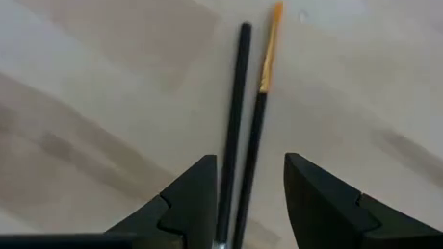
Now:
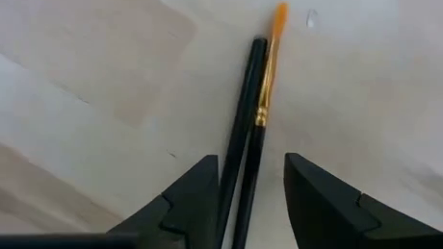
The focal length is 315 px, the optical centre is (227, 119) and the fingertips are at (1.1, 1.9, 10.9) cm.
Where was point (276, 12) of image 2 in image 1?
[275, 8]
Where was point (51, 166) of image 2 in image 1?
[103, 123]
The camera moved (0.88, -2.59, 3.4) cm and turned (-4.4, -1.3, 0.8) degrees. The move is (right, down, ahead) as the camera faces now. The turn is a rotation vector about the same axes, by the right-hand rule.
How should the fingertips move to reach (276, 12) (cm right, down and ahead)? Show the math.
Same point in image 1: (275, 8)
Lens distortion: small
Corrected for the turn = (275, 8) rotated by (4.4, 1.3, -0.8) degrees = (282, -21)
Disparity in y = -21 - 12 = -33 px
Pixels from centre = -21 - 119 = -140 px
Depth = (focal length * move down - pixels from centre * move ahead) / disparity = (315 * (-2.59) - (-140) * 3.4) / (-33) = (-815.85 - (-476)) / (-33) = -339.85 / (-33) = 10.3 cm
Right of the camera = (x - centre x) * depth / focal length = (276 - 227) * 10.3 / 315 = 1.6 cm
Down from the camera = (y - centre y) * depth / focal length = (12 - 119) * 10.3 / 315 = -3.5 cm
From the fingertips = (right, down, depth) - fingertips = (1.6, -3.5, 10.3) - (1.1, 1.9, 10.9) = (0.5, -5.4, -0.6) cm
Would the fingertips close on that exact spot? no
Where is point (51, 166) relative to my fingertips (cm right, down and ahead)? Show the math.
Same point in image 1: (103, 123)
Lens distortion: small
Corrected for the turn = (103, 123) rotated by (4.4, 1.3, -0.8) degrees = (111, 101)
Disparity in y = 101 - 166 = -65 px
Pixels from centre = 101 - 119 = -18 px
Depth = (focal length * move down - pixels from centre * move ahead) / disparity = (315 * (-2.59) - (-18) * 3.4) / (-65) = (-815.85 - (-61.2)) / (-65) = -754.65 / (-65) = 11.6 cm
Right of the camera = (x - centre x) * depth / focal length = (51 - 227) * 11.6 / 315 = -6.5 cm
Down from the camera = (y - centre y) * depth / focal length = (166 - 119) * 11.6 / 315 = 1.7 cm
From the fingertips = (right, down, depth) - fingertips = (-6.5, 1.7, 11.6) - (1.1, 1.9, 10.9) = (-7.6, -0.2, 0.7) cm
Would the fingertips close on that exact spot? no
